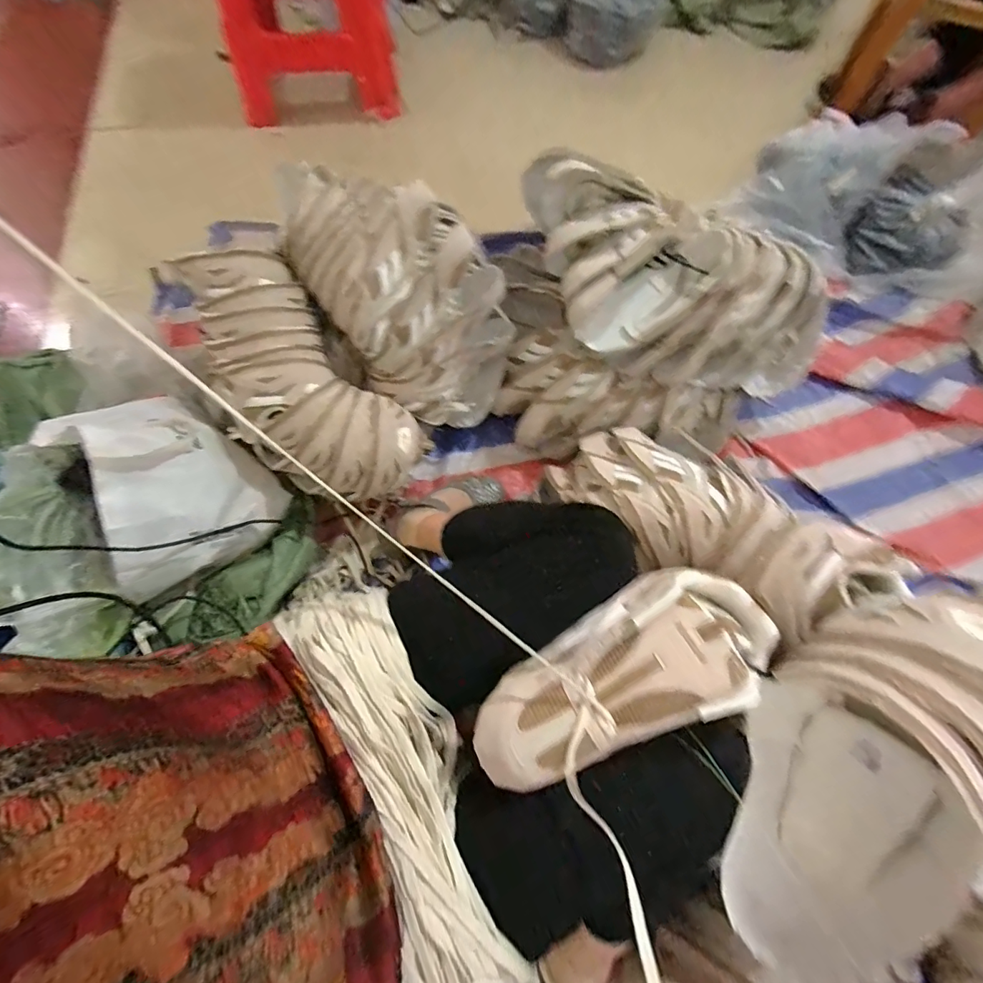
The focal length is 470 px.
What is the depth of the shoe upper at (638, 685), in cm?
38.2
